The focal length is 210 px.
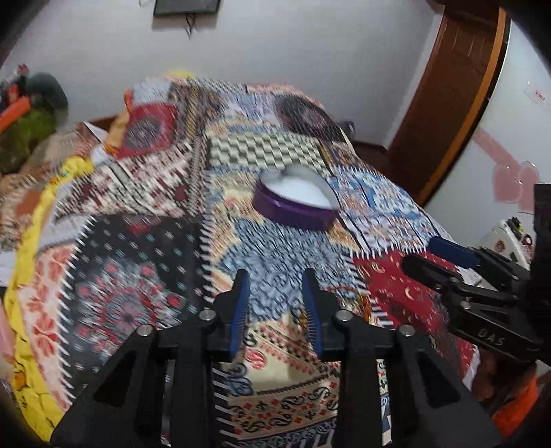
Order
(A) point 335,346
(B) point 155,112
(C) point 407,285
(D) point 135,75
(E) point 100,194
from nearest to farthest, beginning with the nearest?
(A) point 335,346 → (C) point 407,285 → (E) point 100,194 → (B) point 155,112 → (D) point 135,75

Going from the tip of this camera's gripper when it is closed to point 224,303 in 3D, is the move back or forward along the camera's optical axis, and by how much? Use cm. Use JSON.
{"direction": "back", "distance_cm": 4.3}

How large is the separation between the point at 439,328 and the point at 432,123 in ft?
6.691

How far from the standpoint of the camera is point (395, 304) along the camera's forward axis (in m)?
0.161

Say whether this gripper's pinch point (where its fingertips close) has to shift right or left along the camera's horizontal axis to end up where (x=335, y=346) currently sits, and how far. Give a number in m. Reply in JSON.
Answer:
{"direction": "right", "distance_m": 0.022}

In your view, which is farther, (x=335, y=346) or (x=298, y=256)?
(x=298, y=256)

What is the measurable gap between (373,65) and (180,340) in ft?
6.664

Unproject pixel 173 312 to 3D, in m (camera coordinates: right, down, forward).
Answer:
(-0.085, 0.073, 0.147)

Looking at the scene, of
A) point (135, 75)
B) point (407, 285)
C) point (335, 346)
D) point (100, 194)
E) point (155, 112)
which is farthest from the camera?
point (135, 75)

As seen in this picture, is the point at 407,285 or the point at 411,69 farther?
the point at 411,69

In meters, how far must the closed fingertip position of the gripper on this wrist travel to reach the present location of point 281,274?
0.050

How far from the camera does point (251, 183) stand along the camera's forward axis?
27.4cm

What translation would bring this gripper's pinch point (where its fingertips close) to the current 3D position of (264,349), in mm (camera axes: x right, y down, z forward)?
(-8, 57, 2)

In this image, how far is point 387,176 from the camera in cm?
180.6

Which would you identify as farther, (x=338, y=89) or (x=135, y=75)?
(x=338, y=89)

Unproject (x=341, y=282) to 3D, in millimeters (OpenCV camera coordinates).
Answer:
(60, 56, 185)

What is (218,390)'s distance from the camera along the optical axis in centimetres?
10.6

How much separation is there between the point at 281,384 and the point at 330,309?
0.262 feet

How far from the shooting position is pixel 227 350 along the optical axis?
0.064 meters

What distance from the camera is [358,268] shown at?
20.1 cm

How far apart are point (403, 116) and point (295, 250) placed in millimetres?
2270

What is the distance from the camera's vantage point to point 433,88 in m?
1.254

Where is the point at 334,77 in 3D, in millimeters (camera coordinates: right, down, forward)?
(457, -1147, 1347)

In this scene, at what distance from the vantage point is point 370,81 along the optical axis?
4.653 ft

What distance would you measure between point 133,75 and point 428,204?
2.079 metres

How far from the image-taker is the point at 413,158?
167.7 centimetres

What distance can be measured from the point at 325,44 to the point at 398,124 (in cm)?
118.4
